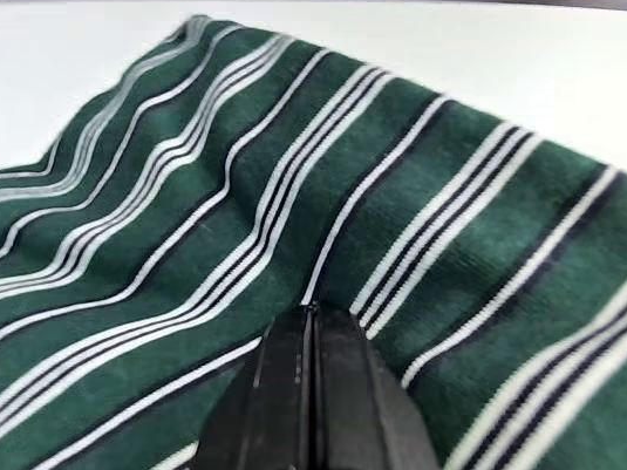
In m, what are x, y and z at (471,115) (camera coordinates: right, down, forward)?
(0.042, -0.032, 0.097)

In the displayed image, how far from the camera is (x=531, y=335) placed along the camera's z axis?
72mm

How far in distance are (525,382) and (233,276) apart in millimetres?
81

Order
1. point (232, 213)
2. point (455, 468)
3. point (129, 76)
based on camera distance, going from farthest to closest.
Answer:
point (129, 76) → point (232, 213) → point (455, 468)

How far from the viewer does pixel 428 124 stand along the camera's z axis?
0.100 metres

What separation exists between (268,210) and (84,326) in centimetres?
6.2

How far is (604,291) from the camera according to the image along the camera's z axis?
7.2 cm

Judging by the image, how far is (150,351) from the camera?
0.307ft

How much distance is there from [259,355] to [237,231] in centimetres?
5.7

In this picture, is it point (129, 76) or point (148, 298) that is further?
point (129, 76)

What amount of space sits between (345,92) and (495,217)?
5.8cm

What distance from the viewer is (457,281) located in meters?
0.081

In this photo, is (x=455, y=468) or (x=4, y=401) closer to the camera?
(x=455, y=468)

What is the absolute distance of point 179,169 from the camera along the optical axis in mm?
137

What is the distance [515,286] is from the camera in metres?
0.077

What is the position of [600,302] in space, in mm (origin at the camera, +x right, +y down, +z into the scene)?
(61, 14, 72)

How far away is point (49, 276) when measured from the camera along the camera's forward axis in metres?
0.122

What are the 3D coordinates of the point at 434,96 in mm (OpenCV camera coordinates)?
(34, -39, 103)

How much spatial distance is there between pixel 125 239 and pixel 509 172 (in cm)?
11.9

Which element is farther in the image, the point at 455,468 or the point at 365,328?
the point at 365,328

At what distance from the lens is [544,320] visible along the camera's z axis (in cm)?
7.3

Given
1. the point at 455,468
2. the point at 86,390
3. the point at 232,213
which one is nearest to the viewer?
the point at 455,468

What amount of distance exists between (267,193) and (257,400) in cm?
6.9
